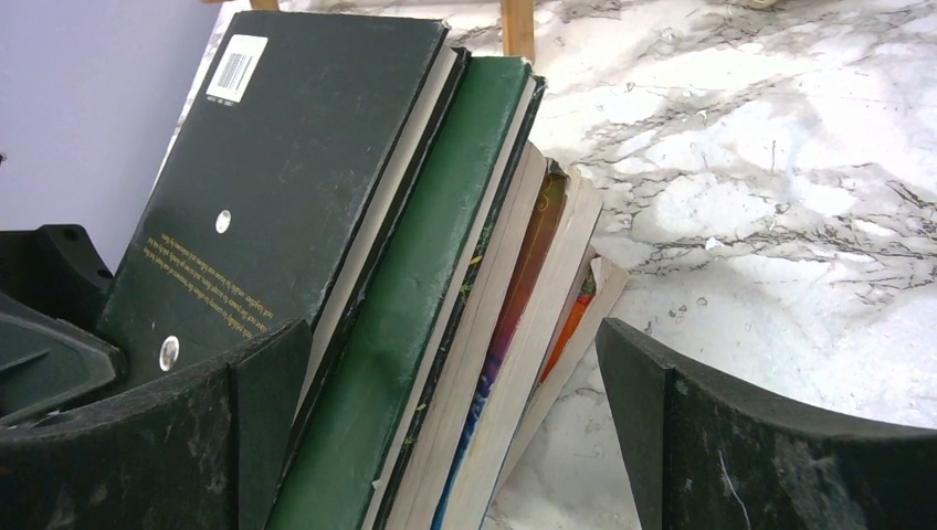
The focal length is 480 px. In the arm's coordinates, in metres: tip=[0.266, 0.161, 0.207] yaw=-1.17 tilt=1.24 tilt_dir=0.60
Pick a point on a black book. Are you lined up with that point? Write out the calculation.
Black book: at (294, 162)
Where the gripper would land if lowered straight down: (450, 327)
Offset right in the picture ≈ -0.056 m
Offset up in the picture ≈ 0.064 m
Picture right, in the arm's axes = (cos(yaw), sin(yaw)) = (cos(-1.17), sin(-1.17)) = (0.390, -0.921)
Picture up, in the arm's axes = (-sin(yaw), cos(yaw)) = (0.921, 0.390)
Move = offset right · picture right + offset up · picture up = -0.056 · (0.390, -0.921) + 0.064 · (0.921, 0.390) = (0.037, 0.077) m
Goal = tip + move = (0.266, 0.161) + (0.037, 0.077) = (0.303, 0.238) m
Distance to move = √(0.037² + 0.077²) = 0.085 m
Lined up (within 0.02 m)? 0.085 ≥ 0.02, so no
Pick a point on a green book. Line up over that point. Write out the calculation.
Green book: at (336, 480)
Where the gripper would land if lowered straight down: (450, 327)
Offset right in the picture ≈ -0.042 m
Offset up in the picture ≈ -0.046 m
Picture right, in the arm's axes = (cos(yaw), sin(yaw)) = (cos(-1.17), sin(-1.17)) = (0.390, -0.921)
Picture up, in the arm's axes = (-sin(yaw), cos(yaw)) = (0.921, 0.390)
Move = offset right · picture right + offset up · picture up = -0.042 · (0.390, -0.921) + (-0.046) · (0.921, 0.390) = (-0.059, 0.021) m
Goal = tip + move = (0.266, 0.161) + (-0.059, 0.021) = (0.207, 0.182) m
Distance to move = √((-0.059)² + 0.021²) = 0.063 m
Lined up before moving (within 0.02 m)? 0.063 ≥ 0.02, so no
